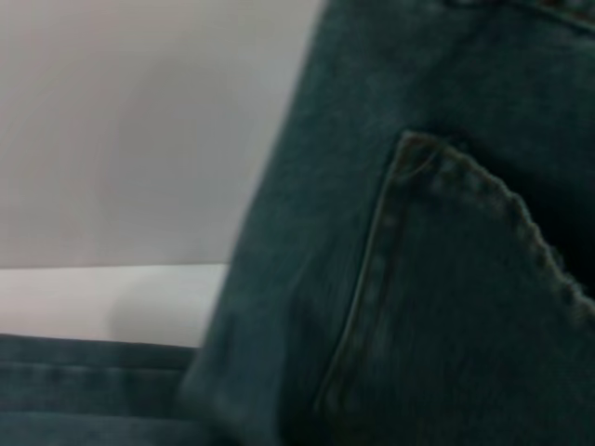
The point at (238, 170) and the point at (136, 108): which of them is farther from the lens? The point at (238, 170)
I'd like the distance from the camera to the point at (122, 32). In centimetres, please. Approx. 25.7cm
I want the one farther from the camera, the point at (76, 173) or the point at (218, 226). The point at (218, 226)
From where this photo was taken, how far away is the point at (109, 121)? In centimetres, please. Approx. 28.6cm
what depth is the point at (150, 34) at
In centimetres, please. Approx. 26.3cm
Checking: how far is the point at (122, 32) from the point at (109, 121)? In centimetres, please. Approx. 4.7cm
